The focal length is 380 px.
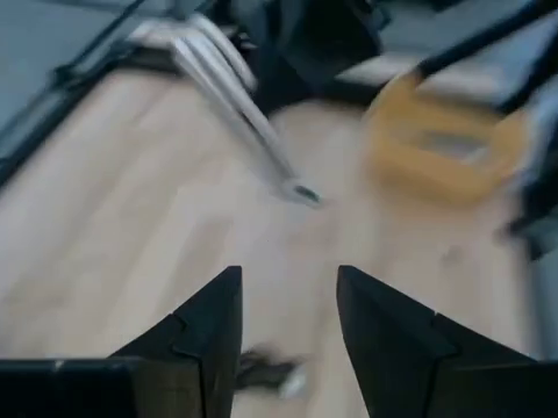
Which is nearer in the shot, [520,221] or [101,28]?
[520,221]

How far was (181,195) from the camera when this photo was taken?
1.766 ft

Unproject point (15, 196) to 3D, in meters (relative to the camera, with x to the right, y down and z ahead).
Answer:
(-0.388, -0.018, 0.525)

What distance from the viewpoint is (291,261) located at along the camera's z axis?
0.480 meters

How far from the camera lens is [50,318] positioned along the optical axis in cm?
42.0

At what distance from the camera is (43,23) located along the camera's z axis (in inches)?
99.89

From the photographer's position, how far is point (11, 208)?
0.513 metres

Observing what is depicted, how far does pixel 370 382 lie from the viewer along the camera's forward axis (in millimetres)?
84

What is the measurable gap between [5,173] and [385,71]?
68.0 cm

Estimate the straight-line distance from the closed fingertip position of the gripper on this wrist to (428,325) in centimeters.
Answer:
4.6

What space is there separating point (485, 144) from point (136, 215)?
0.527 m

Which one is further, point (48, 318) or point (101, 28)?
point (101, 28)

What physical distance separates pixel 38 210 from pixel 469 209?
608mm

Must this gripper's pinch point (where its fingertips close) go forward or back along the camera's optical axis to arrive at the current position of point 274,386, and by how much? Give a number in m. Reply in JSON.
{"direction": "forward", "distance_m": 0.276}

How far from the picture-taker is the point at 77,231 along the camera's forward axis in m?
0.494

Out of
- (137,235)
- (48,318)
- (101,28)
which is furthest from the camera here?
(101,28)

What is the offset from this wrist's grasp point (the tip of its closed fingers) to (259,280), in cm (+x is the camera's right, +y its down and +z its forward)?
(-2.7, 6.8, 35.3)

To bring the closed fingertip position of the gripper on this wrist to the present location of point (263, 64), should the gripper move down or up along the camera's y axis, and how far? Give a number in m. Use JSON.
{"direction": "up", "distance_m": 0.095}

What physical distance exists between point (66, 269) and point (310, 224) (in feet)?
1.062

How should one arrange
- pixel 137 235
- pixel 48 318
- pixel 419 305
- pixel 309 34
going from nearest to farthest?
pixel 419 305
pixel 309 34
pixel 48 318
pixel 137 235

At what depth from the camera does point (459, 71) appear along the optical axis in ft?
2.396

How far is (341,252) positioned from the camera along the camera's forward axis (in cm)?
49.2

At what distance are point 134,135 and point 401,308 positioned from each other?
612 mm

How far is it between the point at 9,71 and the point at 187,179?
2357 mm

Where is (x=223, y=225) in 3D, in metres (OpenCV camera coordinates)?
(-0.076, 0.023, 0.510)

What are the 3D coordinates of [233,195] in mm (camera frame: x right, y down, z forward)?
(-68, -19, 542)

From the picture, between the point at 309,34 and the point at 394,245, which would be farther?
the point at 394,245
